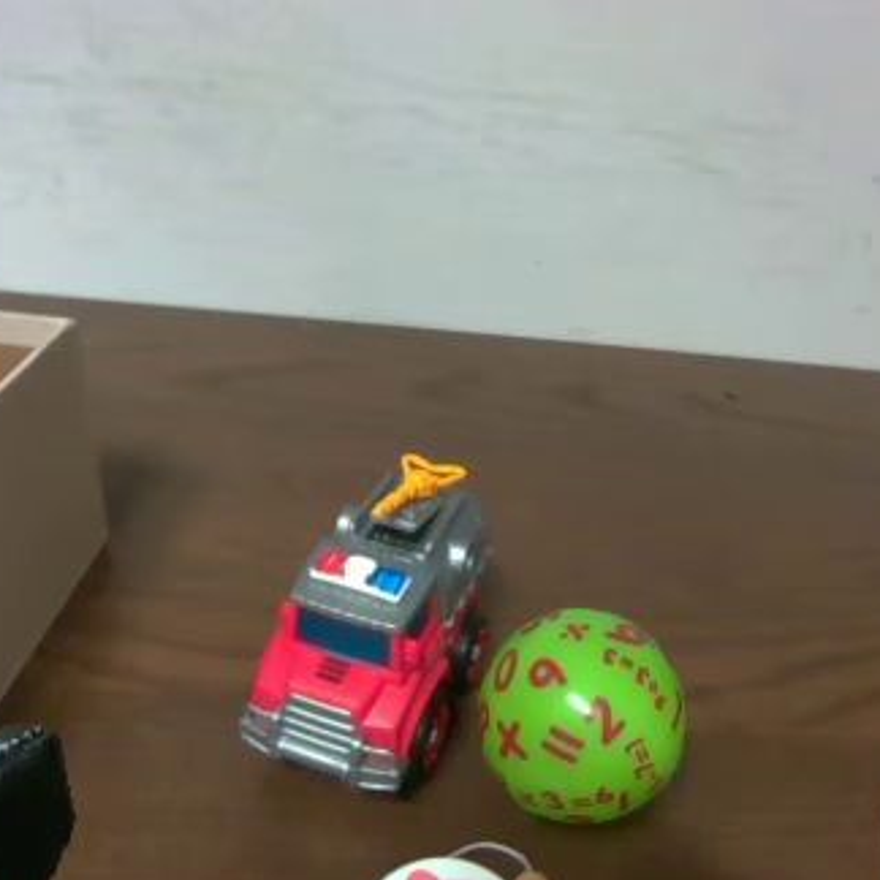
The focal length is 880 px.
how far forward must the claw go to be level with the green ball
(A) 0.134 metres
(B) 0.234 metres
(A) 0.134 metres
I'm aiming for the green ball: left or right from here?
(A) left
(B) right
(B) right
